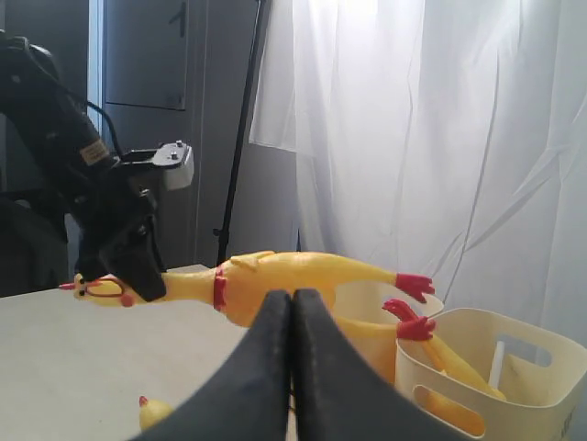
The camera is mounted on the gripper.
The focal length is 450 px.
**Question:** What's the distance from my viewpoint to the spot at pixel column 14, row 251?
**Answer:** 2154 mm from the camera.

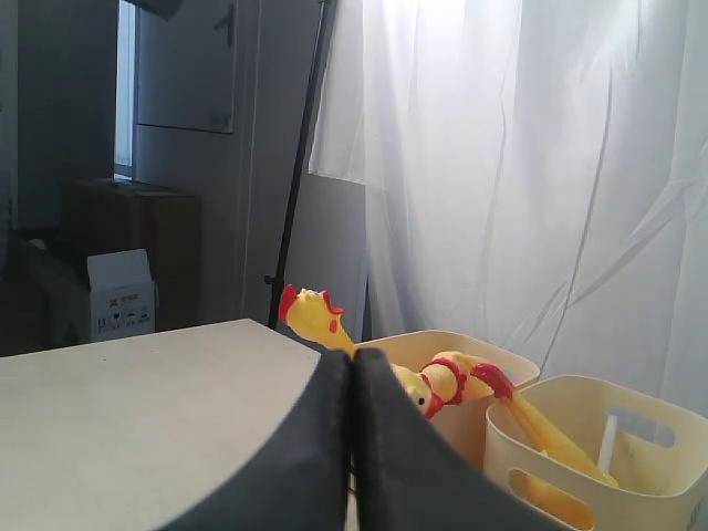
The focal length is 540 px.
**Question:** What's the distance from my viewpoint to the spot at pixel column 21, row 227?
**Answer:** 2013 mm from the camera.

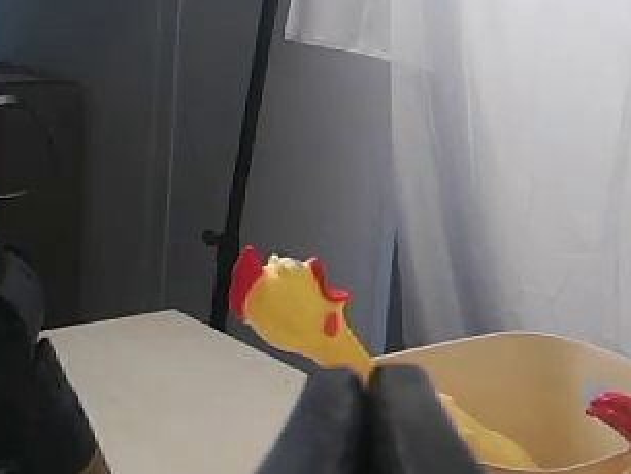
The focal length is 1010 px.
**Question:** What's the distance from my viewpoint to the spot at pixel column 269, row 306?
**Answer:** 619 mm from the camera.

